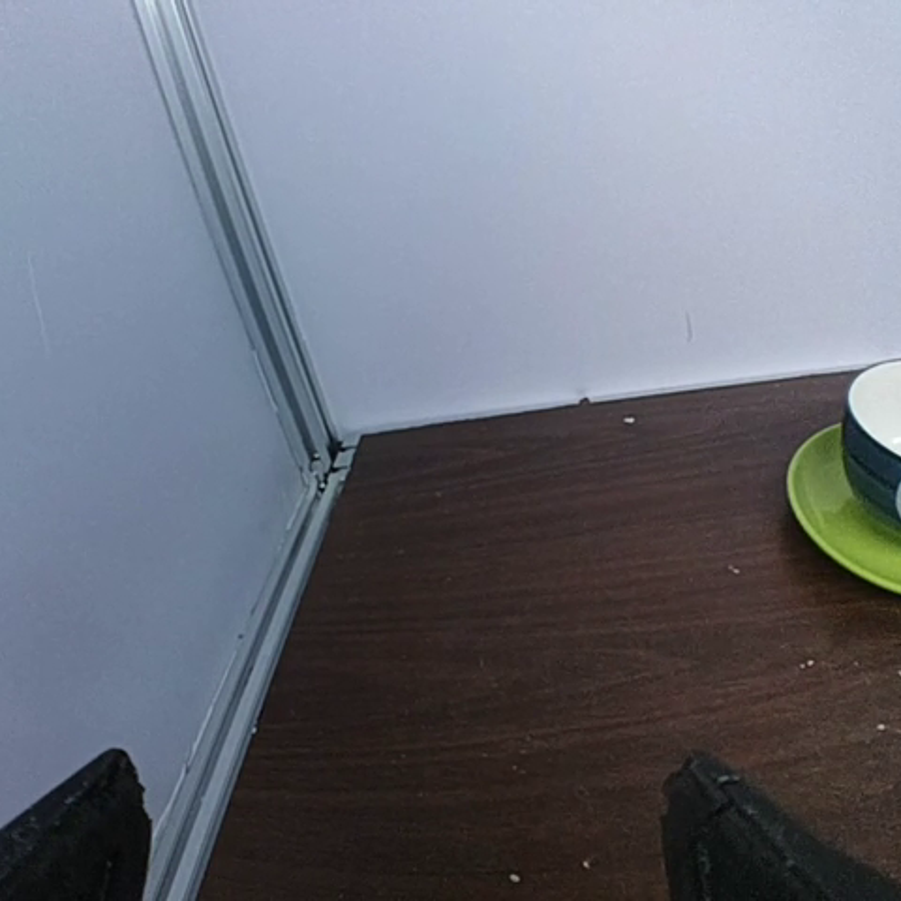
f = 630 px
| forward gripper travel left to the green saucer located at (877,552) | 146 millimetres. |
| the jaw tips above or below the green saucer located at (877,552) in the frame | Below. |
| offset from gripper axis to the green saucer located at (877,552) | Right: 231 millimetres / down: 51 millimetres. |
